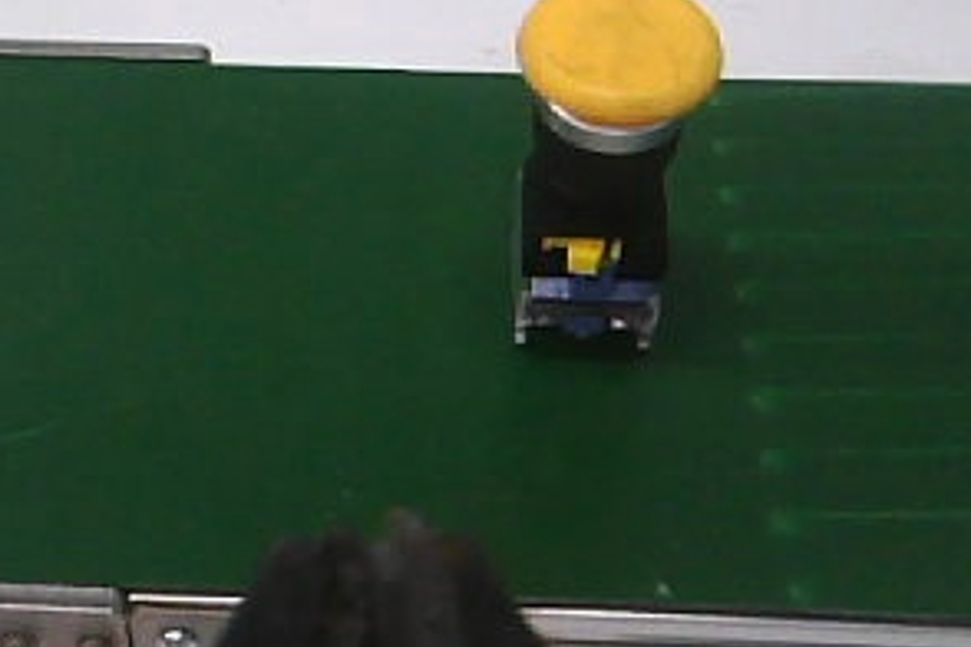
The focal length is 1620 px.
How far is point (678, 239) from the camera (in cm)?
36.7
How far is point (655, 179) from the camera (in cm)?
32.1
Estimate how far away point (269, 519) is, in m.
0.318
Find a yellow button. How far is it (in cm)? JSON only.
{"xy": [622, 54], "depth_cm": 30.4}
